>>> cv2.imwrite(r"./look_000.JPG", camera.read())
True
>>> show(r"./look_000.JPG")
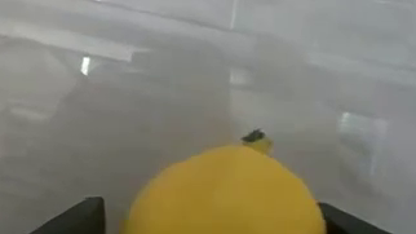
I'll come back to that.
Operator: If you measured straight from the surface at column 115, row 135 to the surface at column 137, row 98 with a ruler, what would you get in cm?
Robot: 1.3 cm
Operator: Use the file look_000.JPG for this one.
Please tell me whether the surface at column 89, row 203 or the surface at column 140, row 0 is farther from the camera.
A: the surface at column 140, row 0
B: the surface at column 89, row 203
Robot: A
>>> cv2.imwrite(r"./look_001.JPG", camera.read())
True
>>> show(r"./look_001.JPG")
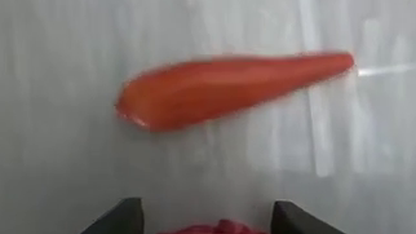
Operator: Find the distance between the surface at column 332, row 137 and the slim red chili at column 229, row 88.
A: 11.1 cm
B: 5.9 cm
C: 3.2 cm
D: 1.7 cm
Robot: C
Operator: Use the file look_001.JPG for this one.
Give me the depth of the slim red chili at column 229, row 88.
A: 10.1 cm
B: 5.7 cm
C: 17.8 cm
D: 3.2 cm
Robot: A
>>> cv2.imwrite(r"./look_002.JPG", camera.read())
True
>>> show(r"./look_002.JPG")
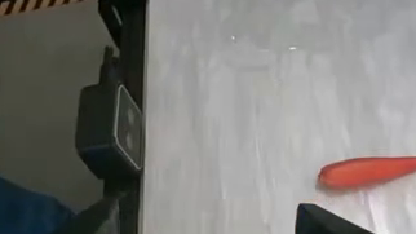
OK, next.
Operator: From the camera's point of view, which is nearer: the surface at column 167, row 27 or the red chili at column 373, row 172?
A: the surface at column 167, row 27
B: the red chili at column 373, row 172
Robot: B
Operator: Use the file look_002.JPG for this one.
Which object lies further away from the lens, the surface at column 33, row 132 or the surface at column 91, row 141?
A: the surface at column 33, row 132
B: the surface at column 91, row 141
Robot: A
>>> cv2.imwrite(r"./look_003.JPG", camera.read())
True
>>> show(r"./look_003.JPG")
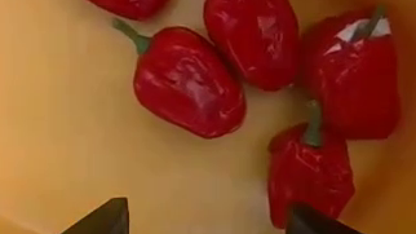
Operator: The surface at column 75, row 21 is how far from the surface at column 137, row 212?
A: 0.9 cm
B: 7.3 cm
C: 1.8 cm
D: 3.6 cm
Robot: B
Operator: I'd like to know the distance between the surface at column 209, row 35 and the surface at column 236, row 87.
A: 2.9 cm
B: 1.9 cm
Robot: B
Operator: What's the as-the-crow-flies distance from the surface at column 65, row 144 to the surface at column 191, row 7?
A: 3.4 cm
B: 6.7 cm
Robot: B
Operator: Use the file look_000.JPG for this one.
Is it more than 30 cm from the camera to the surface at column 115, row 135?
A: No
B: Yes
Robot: A
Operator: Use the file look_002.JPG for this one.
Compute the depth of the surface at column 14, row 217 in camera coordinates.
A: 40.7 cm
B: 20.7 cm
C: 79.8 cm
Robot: C
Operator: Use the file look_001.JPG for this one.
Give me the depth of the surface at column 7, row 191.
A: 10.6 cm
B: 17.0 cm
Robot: A
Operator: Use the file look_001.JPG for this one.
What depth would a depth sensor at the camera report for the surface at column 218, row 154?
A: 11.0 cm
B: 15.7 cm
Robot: A
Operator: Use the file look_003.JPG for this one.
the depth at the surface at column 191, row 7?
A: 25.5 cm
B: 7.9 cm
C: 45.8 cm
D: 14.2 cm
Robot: D
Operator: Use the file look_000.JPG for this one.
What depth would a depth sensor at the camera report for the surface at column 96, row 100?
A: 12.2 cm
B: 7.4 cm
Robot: A
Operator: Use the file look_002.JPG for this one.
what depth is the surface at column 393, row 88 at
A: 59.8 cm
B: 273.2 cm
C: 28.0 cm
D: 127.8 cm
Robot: C
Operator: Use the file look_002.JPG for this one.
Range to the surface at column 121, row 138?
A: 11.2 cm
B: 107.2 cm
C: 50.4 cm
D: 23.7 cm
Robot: D
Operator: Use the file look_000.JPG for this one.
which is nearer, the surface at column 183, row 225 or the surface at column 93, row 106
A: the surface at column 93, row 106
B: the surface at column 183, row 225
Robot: B
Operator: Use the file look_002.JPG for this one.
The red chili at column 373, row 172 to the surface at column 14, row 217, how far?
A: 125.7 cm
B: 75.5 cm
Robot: B
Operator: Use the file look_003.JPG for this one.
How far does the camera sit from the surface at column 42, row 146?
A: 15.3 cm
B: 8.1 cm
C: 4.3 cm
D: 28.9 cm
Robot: A
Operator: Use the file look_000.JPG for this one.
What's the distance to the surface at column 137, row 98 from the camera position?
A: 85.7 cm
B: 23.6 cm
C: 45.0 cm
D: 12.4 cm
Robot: D
